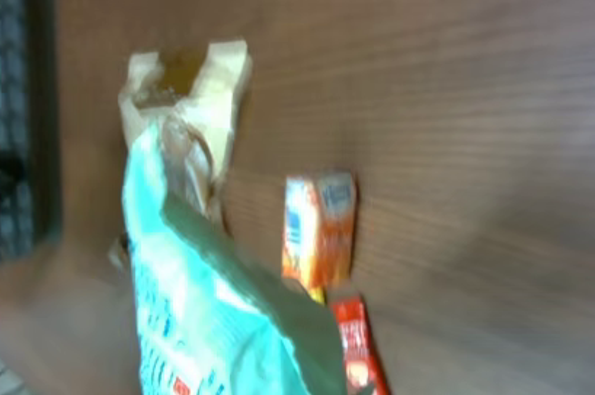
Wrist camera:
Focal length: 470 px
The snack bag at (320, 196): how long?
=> Roughly 7 centimetres
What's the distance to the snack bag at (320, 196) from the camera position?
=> Roughly 30 centimetres
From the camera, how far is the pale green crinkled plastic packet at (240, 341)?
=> Roughly 9 centimetres
